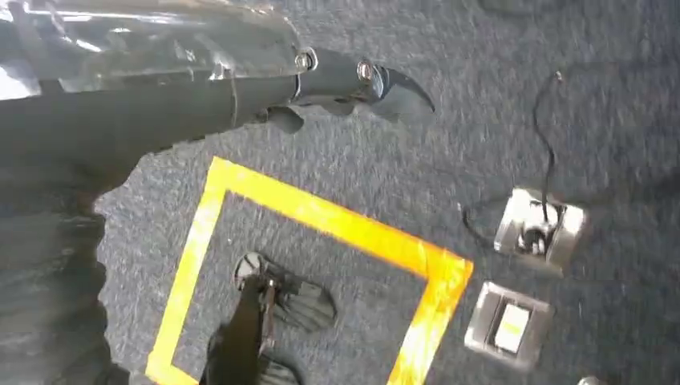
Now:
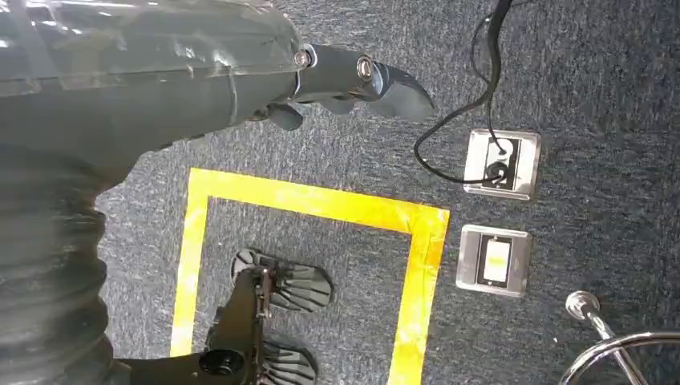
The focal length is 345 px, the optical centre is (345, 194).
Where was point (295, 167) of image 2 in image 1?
[322, 180]
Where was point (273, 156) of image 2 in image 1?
[302, 164]
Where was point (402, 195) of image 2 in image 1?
[428, 235]
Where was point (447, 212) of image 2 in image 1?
[470, 263]
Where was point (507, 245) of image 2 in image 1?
[526, 313]
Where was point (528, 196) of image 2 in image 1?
[561, 269]
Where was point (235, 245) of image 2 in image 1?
[244, 245]
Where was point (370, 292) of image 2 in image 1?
[373, 325]
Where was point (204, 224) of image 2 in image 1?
[217, 216]
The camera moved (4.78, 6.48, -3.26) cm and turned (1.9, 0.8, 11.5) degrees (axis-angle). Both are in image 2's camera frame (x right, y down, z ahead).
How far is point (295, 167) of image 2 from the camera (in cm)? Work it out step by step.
Match in image 1: (322, 180)
Lens distortion: small
Corrected for the turn = (322, 180) rotated by (-1.9, -0.8, -11.5) degrees = (316, 197)
Shift in y = 197 - 167 = 30 px
Pixels from centre = 197 - 194 = 3 px
Depth = (focal length * move down - pixels from centre * move ahead) / shift = (345 * 6.48 - 3 * (-3.26)) / 30 = (2235.6 - (-9.78)) / 30 = 2245.38 / 30 = 74.8 cm
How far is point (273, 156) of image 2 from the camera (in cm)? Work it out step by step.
Match in image 1: (302, 164)
Lens distortion: small
Corrected for the turn = (302, 164) rotated by (-1.9, -0.8, -11.5) degrees = (293, 185)
Shift in y = 185 - 156 = 29 px
Pixels from centre = 185 - 194 = -9 px
Depth = (focal length * move down - pixels from centre * move ahead) / shift = (345 * 6.48 - (-9) * (-3.26)) / 29 = (2235.6 - 29.34) / 29 = 2206.26 / 29 = 76.1 cm
